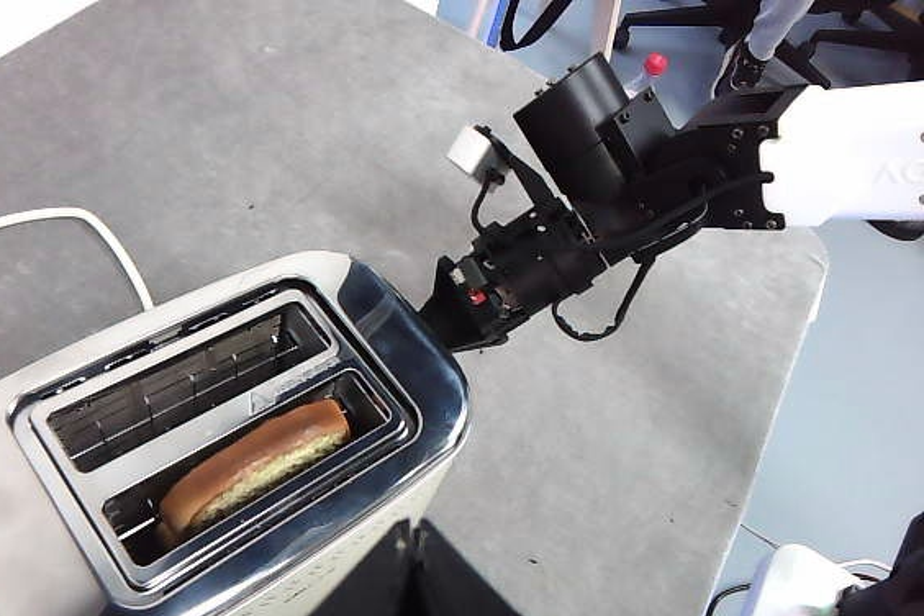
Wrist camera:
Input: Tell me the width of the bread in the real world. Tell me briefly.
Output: The true width of the bread is 2.9cm.
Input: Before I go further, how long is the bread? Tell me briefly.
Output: A ruler laid along the bread would read about 10.1cm.
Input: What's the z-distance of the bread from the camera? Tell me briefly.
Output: From the viewpoint of this photo, the bread is 37.1cm away.
